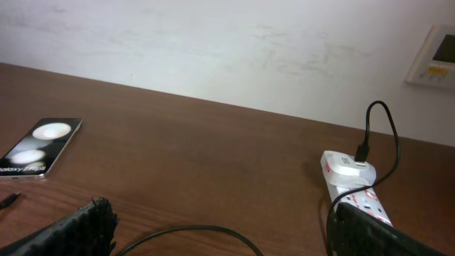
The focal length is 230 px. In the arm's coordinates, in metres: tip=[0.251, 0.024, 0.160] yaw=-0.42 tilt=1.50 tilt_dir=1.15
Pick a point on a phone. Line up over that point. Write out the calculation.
Phone: pixel (27, 162)
Going straight down, the gripper lands: below the picture
Gap right in the picture: about -0.273 m
Gap up in the picture: about 0.199 m
Picture right, in the arm's axes = (cos(yaw), sin(yaw)) = (cos(-0.42), sin(-0.42)) = (0.913, -0.408)
Picture up, in the arm's axes = (-sin(yaw), cos(yaw)) = (0.408, 0.913)
Move = gap right * picture right + gap up * picture up = -0.273 * (0.913, -0.408) + 0.199 * (0.408, 0.913) = (-0.168, 0.293) m
New position = tip + move = (0.251, 0.024) + (-0.168, 0.293) = (0.083, 0.317) m
Length of the move = sqrt((-0.168)^2 + 0.293^2) = 0.338 m
Lined up before the move (within 0.02 m)? 0.338 >= 0.02, so no
